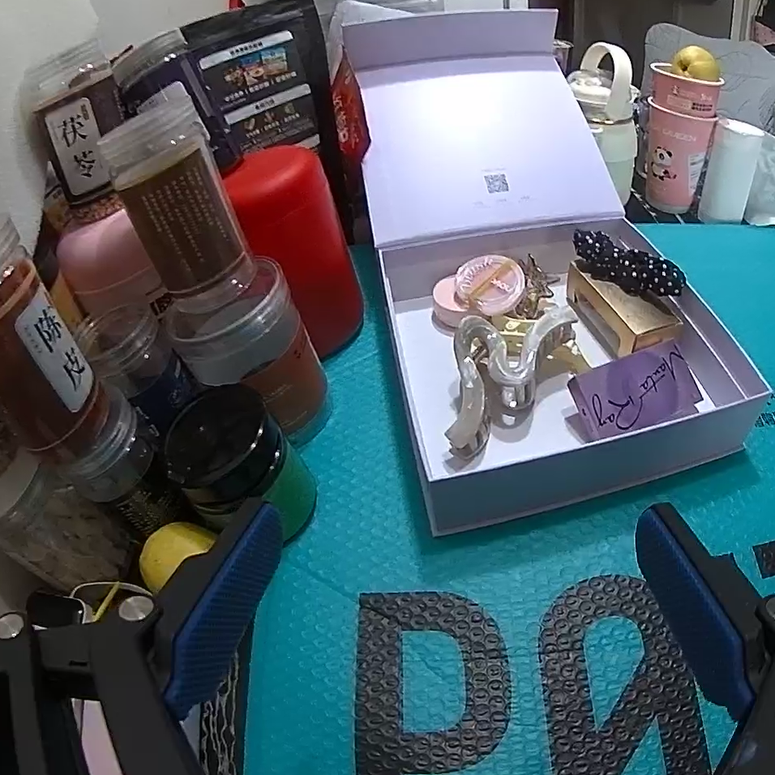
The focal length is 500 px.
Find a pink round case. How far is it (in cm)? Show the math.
Pixel: (477, 293)
Opposite edges: (454, 296), (524, 275)
Size in the image = √((524 − 454)² + (296 − 275)²) = 73 px
True size ≈ 5.7 cm
Distance = focal length × true size ÷ size in the image = 500 × 5.7 ÷ 73 = 39.0 cm
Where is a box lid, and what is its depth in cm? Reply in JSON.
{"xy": [498, 182], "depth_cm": 40.8}
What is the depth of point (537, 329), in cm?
32.7
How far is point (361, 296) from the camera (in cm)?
40.4
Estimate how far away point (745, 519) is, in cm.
26.6
